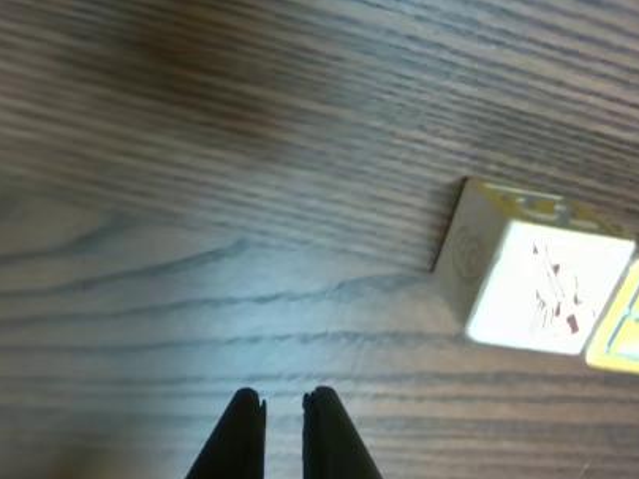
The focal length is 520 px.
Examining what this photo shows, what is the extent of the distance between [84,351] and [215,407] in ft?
0.147

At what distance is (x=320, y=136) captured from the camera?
0.130m

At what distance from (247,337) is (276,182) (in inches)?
1.95

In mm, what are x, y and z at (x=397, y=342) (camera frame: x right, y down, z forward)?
(23, 31, 160)

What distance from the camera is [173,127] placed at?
0.125 m

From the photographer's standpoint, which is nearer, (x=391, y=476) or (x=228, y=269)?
(x=228, y=269)

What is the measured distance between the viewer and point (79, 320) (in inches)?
5.73

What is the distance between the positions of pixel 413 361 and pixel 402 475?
0.164ft

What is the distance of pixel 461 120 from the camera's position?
5.20 inches

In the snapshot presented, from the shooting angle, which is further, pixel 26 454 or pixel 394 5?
pixel 26 454

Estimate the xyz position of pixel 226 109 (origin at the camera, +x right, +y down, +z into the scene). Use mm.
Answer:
(-23, -32, 125)

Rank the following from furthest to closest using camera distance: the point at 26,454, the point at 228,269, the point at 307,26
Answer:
the point at 26,454
the point at 228,269
the point at 307,26

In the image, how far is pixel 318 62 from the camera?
0.122 m

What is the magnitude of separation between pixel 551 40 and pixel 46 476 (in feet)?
0.665

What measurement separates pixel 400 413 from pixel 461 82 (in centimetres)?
10.6

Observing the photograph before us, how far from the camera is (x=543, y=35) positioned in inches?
4.94

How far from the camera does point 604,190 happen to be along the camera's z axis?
0.475ft

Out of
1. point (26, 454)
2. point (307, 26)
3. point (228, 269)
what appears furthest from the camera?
point (26, 454)

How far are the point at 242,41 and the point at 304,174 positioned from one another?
0.118ft

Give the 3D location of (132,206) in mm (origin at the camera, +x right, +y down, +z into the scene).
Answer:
(-50, -9, 133)

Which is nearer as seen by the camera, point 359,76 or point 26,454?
point 359,76

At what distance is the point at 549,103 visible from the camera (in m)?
0.133

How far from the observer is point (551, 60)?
0.128 metres
